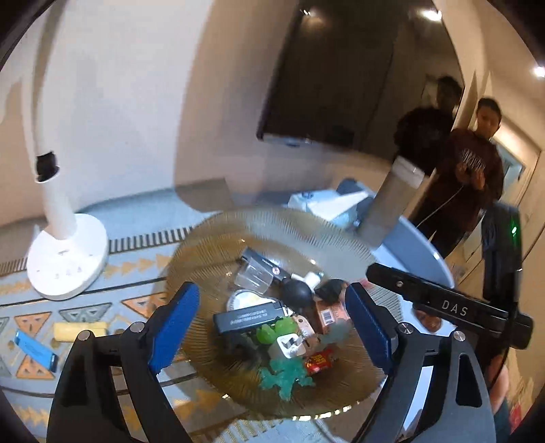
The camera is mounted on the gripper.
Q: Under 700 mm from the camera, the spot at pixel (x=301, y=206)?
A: Yep
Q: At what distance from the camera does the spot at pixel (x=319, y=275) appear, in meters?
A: 0.311 m
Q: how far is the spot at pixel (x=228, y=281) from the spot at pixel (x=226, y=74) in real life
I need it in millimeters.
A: 308 mm
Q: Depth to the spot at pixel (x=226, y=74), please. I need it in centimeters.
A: 25.9 cm
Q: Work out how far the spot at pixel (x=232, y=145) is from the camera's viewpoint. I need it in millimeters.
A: 357 mm
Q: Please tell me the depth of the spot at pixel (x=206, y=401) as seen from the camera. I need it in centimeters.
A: 14.6 cm
